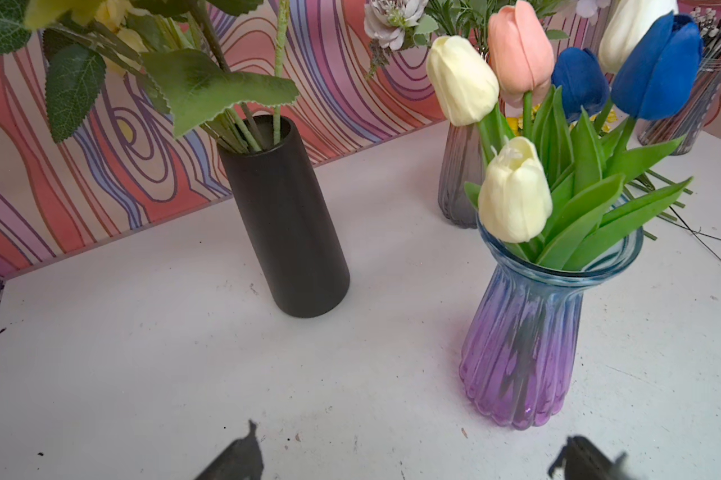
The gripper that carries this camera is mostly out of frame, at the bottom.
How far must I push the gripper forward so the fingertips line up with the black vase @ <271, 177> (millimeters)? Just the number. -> 261
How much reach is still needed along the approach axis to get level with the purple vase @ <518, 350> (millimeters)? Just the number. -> 164
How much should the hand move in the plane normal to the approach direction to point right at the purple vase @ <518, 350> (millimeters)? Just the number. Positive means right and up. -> +87, -110
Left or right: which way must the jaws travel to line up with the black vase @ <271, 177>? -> left
